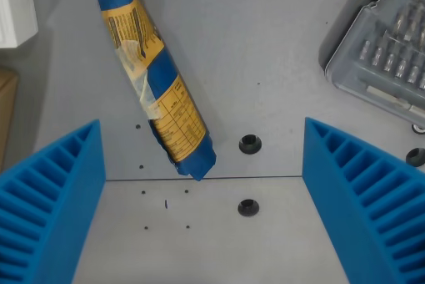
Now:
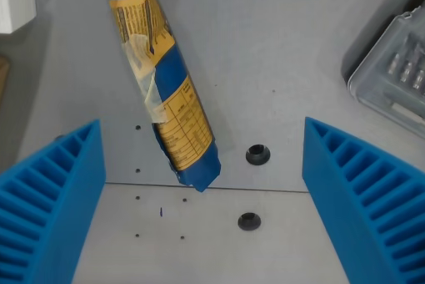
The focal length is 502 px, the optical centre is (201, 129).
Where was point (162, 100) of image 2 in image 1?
[156, 98]
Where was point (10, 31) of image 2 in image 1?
[15, 45]
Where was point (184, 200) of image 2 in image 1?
[186, 191]
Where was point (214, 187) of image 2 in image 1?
[212, 177]
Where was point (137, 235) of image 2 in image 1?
[143, 228]
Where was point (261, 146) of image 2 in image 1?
[252, 136]
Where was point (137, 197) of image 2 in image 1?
[143, 192]
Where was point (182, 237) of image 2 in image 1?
[187, 227]
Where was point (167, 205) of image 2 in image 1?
[170, 198]
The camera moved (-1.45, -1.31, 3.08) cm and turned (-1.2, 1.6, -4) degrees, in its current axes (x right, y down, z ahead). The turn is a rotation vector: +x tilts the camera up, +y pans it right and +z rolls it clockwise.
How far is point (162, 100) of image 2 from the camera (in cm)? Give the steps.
In image 1: (156, 98)
Lens distortion: small
With the camera's turn undone = (156, 98) rotated by (1.2, -1.6, 4) degrees = (144, 84)
Disparity in x = 144 − 162 = -18 px
Pixels from centre = 144 − 201 = -57 px
Depth = (focal length × move right − pixels from centre × move ahead) / disparity = (502 × (-1.45) − (-57) × 3.08) / (-18) = (-727.9 − (-175.56)) / (-18) = -552.34 / (-18) = 30.7 cm
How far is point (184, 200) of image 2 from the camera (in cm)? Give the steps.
In image 1: (186, 191)
Lens distortion: small
With the camera's turn undone = (186, 191) rotated by (1.2, -1.6, 4) degrees = (168, 179)
Disparity in y = 179 − 200 = -21 px
Pixels from centre = 179 − 129 = 50 px
Depth = (focal length × move down − pixels from centre × move ahead) / disparity = (502 × (-1.31) − 50 × 3.08) / (-21) = (-657.62 − 154) / (-21) = -811.62 / (-21) = 38.6 cm
